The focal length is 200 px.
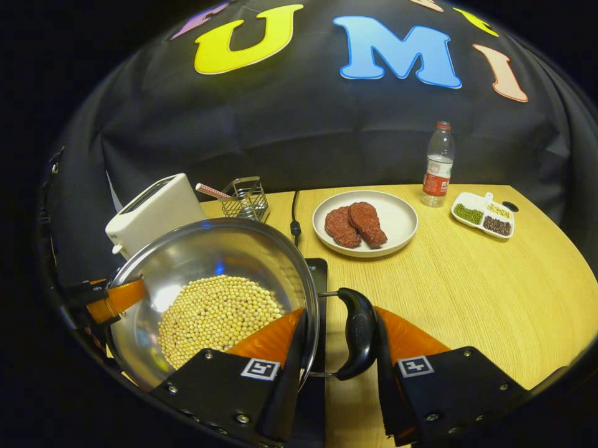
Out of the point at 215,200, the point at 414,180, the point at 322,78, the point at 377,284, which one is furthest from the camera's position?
the point at 215,200

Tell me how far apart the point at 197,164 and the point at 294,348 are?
2.141ft

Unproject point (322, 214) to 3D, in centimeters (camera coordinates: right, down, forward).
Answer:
(4.9, -2.1, 41.2)

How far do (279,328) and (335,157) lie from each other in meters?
0.49

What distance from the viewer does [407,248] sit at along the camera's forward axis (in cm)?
31.6

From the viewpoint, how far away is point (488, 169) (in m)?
0.40

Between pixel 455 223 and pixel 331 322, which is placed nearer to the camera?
pixel 331 322

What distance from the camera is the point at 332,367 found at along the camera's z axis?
0.17m

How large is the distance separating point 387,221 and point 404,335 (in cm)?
33.1

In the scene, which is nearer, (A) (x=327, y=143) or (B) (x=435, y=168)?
(B) (x=435, y=168)

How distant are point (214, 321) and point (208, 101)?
1.991 feet

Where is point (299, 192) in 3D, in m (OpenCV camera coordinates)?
(-0.001, -0.101, 0.564)

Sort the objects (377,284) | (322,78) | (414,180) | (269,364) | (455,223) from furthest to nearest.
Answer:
(414,180) > (322,78) > (455,223) > (377,284) > (269,364)

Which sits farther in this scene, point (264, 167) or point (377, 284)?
point (264, 167)

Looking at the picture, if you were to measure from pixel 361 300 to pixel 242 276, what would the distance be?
0.550 feet

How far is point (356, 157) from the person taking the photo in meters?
0.49

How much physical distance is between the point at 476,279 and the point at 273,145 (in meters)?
0.57

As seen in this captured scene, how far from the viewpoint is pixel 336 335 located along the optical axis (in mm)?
211

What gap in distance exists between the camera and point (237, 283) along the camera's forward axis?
0.772ft

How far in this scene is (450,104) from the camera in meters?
0.33

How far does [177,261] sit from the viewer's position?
24.9cm

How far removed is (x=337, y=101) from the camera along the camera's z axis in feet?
1.34

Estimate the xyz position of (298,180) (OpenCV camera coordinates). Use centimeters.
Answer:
(-0.5, -14.1, 56.5)
